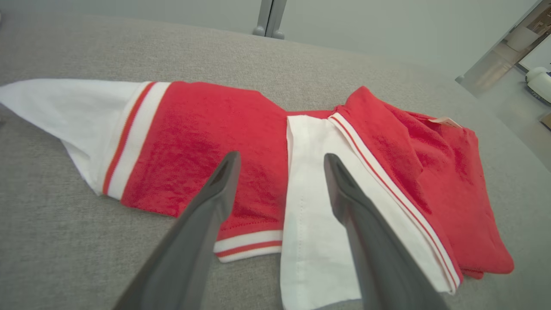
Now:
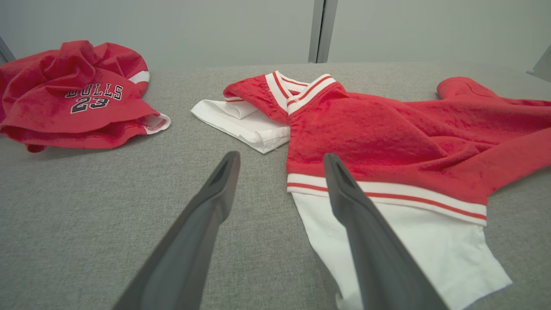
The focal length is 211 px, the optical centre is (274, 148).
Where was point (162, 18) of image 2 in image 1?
out of view
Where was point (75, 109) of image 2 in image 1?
out of view
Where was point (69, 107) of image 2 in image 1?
out of view
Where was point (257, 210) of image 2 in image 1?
[109, 292]
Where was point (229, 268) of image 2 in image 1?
out of view
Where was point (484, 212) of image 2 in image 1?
hidden
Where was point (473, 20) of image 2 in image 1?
[426, 17]
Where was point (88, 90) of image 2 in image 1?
out of view
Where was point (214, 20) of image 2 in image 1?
out of view
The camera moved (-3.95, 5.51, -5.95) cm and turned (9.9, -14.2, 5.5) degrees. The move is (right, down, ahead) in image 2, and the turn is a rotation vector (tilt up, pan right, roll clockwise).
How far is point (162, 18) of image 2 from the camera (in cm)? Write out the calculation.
Same point in image 1: out of view, so can't triangulate
Depth ≈ 62.6 cm
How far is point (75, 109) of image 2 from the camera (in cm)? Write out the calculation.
Same point in image 1: out of view, so can't triangulate
Depth ≈ 22.7 cm
